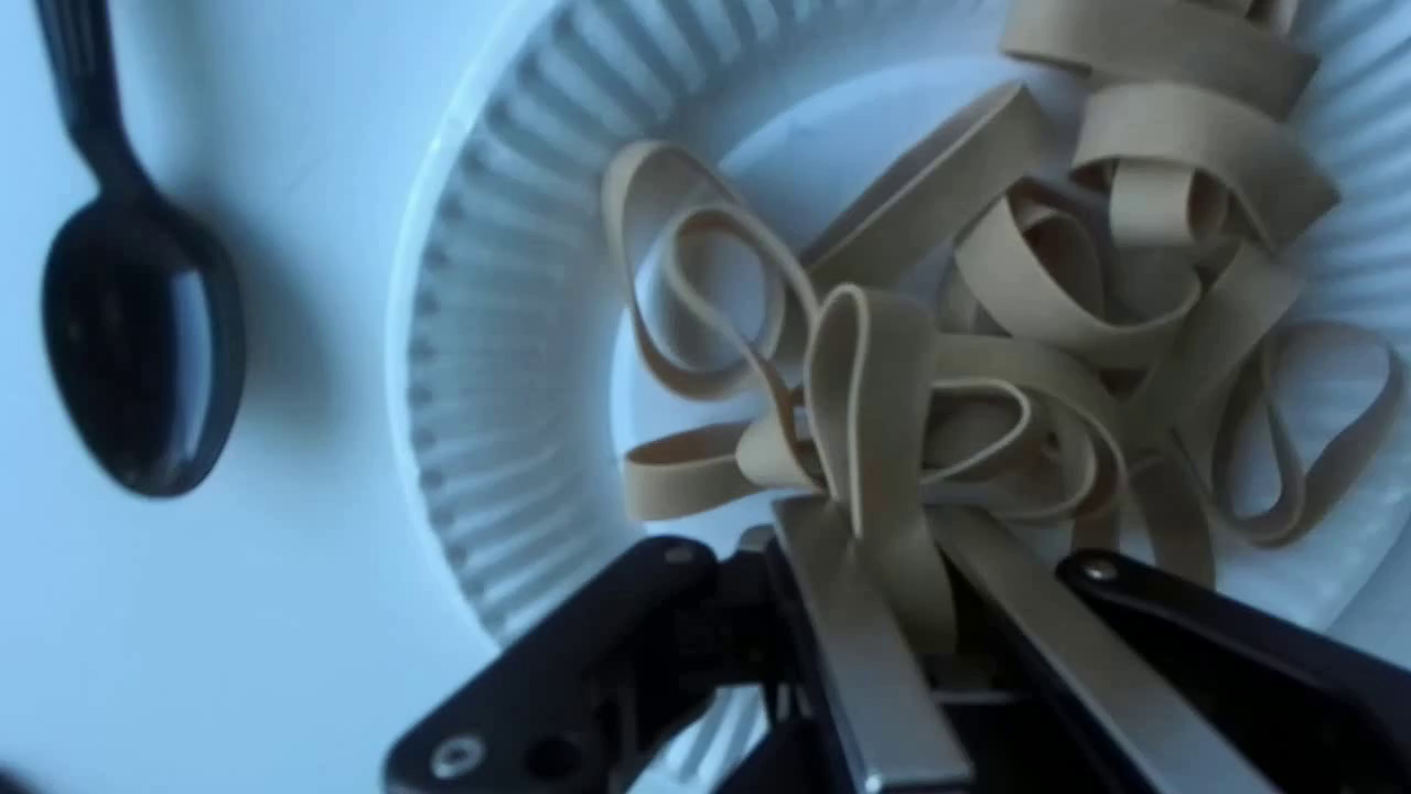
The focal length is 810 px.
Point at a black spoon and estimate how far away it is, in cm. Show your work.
Position in the image: (144, 326)
Endpoints: (50, 249), (219, 245)
Size in the image = sqrt((219 - 50)^2 + (249 - 245)^2) = 169 px
Actual size ≈ 2.9 cm
Distance from the camera = focal length * actual size / size in the image = 810 * 2.9 / 169 = 13.9 cm
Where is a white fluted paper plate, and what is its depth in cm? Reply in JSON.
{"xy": [796, 86], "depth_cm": 14.8}
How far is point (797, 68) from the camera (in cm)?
14.6
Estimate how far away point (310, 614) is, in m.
0.19
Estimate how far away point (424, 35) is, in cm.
14.3
